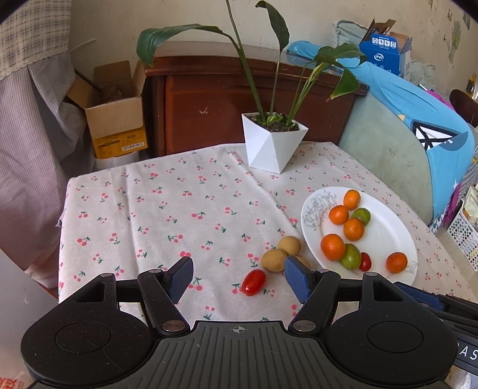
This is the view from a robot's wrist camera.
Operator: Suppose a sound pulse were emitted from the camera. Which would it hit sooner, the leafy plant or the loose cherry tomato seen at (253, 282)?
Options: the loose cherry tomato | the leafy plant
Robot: the loose cherry tomato
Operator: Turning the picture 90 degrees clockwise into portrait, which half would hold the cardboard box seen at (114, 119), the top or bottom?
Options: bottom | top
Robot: top
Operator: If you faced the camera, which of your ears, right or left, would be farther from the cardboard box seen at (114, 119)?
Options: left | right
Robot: left
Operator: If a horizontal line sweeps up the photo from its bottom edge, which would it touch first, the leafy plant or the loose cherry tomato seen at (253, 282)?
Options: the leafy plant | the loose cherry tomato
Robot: the loose cherry tomato
